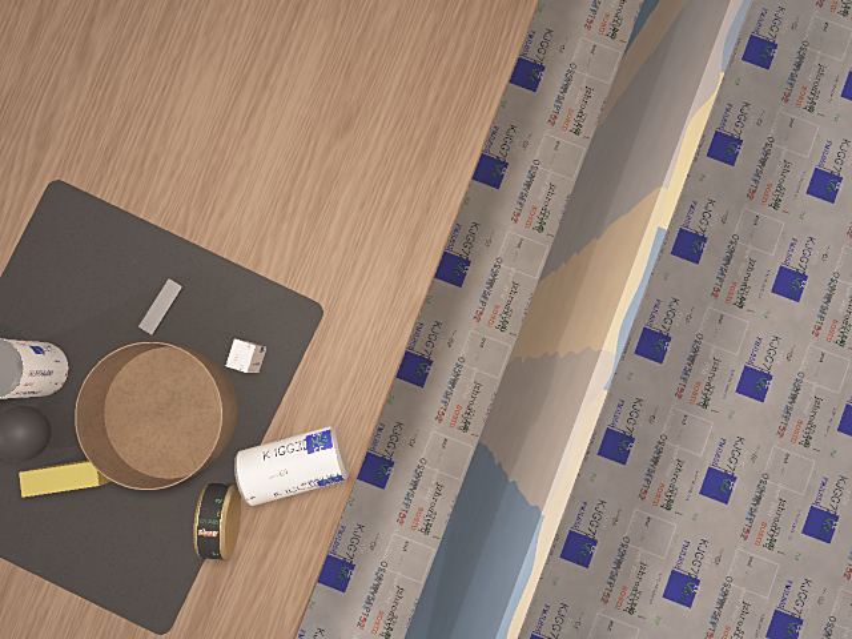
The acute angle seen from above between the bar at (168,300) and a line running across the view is 59°.
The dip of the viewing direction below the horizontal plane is 86°.
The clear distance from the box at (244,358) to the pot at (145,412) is 1.6 centimetres.
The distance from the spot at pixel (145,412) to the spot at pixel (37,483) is 14.1 centimetres.
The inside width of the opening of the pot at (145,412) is 16.3 centimetres.
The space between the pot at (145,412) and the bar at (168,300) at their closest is 1.6 centimetres.
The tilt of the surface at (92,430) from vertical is 1°.
